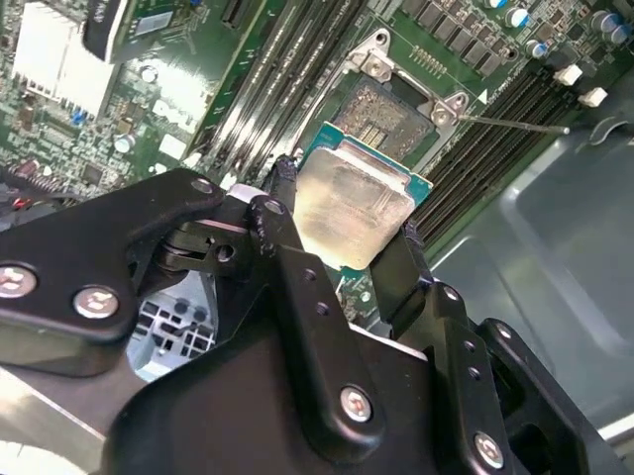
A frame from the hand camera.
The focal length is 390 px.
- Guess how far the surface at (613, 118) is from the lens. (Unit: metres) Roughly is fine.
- 0.20 metres
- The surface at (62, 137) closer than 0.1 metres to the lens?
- no
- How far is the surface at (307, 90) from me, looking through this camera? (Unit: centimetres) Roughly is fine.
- 21 centimetres
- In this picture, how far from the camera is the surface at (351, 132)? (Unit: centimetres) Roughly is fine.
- 22 centimetres
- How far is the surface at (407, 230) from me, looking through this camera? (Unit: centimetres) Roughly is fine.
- 15 centimetres
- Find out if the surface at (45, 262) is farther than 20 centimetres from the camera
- no
